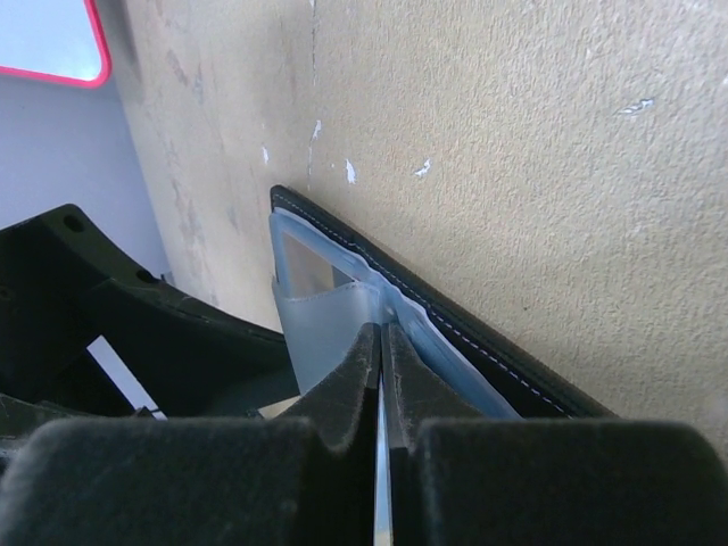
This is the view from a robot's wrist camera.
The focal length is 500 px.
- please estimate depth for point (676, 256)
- 71 mm.
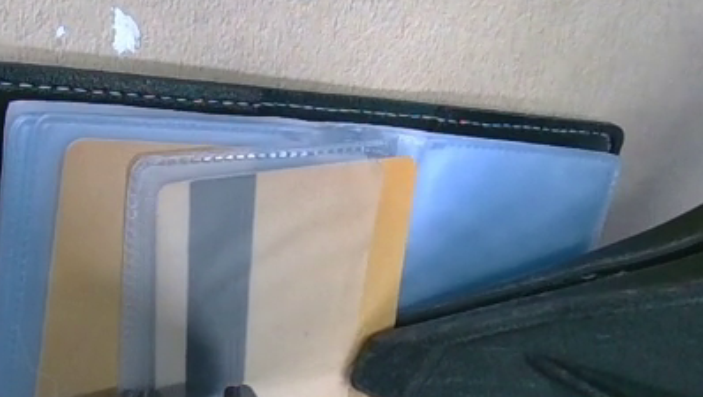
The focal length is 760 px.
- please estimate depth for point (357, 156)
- 155 mm.
